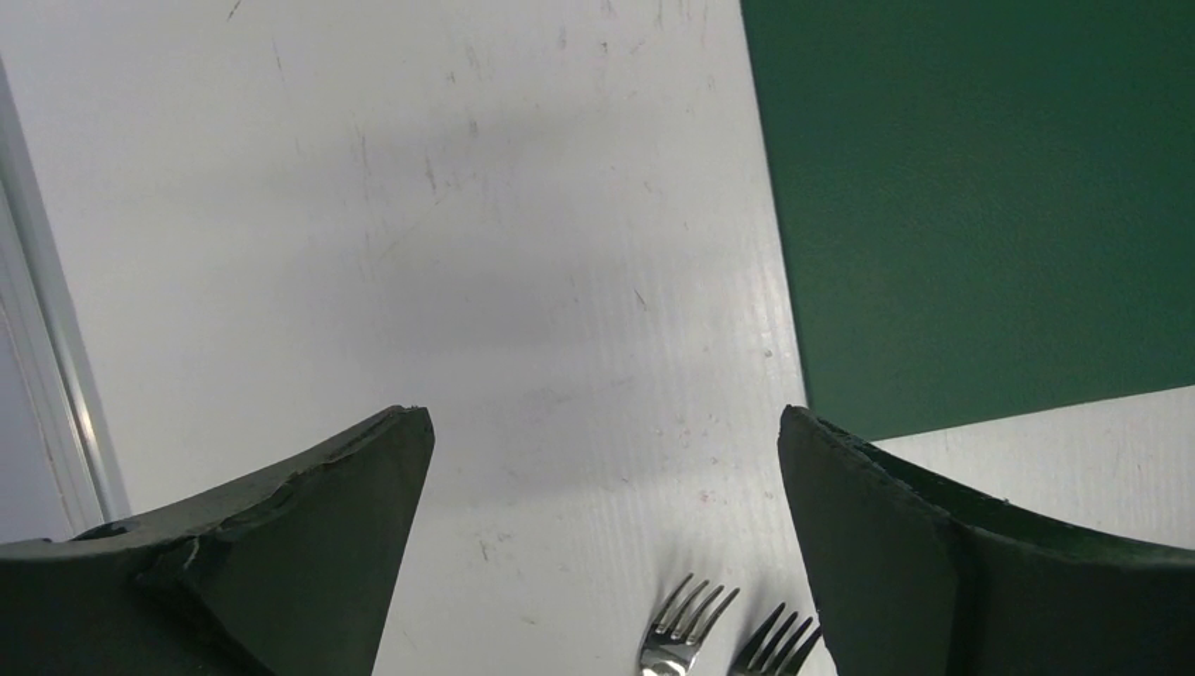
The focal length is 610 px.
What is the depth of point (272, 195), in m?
0.250
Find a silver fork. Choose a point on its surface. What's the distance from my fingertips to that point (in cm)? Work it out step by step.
Where the fingertips would meet: at (601, 438), depth ≈ 14.9 cm
Silver fork: at (678, 630), depth ≈ 26.5 cm
Ahead = object depth - fingertip depth = 26.5 - 14.9 = 11.6 cm
Right of the fingertips ≈ 3.2 cm
Down from the fingertips ≈ 9.6 cm
Distance = √(ahead² + right² + down²) = √(11.6² + 3.2² + 9.6²) = 15.4 cm
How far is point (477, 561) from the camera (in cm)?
26.7
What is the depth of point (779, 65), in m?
0.227
